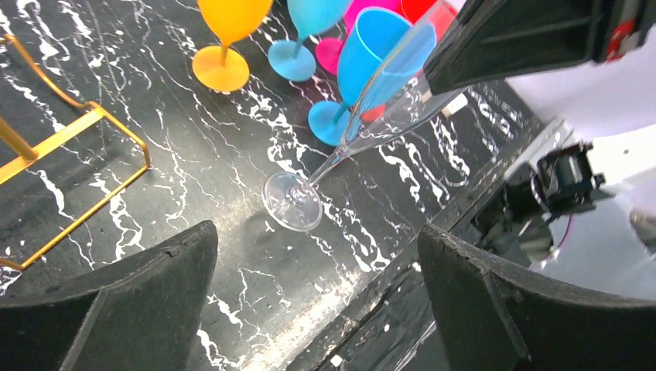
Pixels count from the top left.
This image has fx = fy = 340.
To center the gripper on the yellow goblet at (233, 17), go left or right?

left

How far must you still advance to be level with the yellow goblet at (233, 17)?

approx. 26.6 cm

